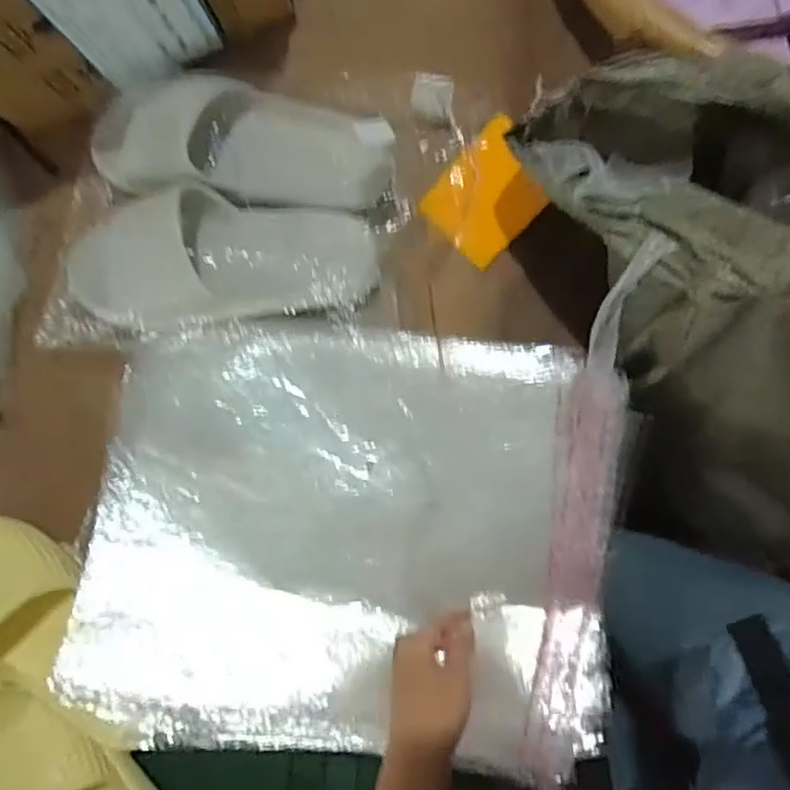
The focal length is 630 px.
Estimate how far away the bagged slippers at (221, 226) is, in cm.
54.4
